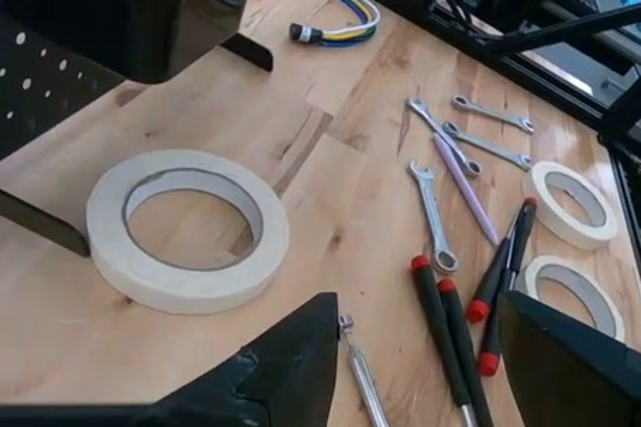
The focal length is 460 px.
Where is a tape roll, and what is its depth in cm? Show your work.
Location: (176, 289)
Edges: (88, 231), (288, 231)
Span in the image = 288 - 88 = 200 px
Physical span ~ 11.1 cm
Depth = focal length * physical span / span in the image = 460 * 11.1 / 200 = 25.5 cm
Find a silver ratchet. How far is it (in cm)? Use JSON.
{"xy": [461, 102], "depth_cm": 57.1}
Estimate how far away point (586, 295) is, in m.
0.412
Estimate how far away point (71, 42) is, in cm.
16.3
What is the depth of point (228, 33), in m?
0.213
